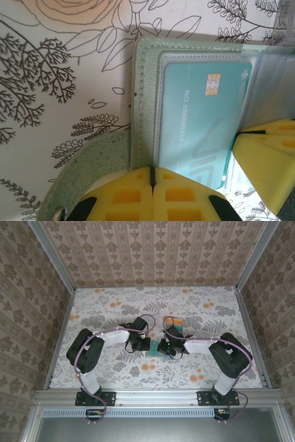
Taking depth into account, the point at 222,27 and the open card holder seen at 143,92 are 0.05 meters apart.
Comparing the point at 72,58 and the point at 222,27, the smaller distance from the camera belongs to the point at 72,58.
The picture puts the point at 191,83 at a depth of 0.08 meters.
